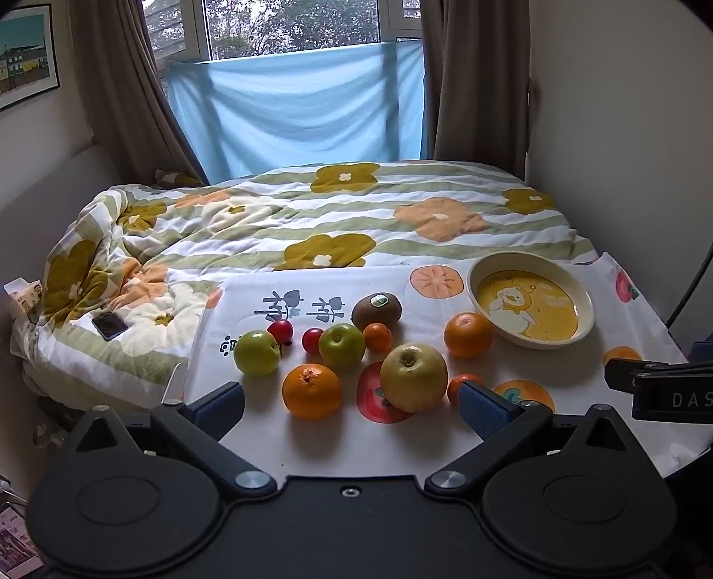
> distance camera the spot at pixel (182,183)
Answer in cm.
148.5 centimeters
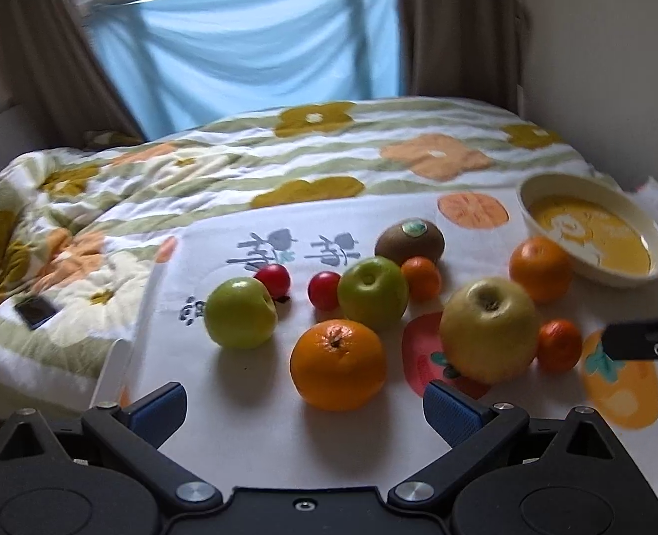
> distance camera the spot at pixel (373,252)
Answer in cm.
35.5 centimeters
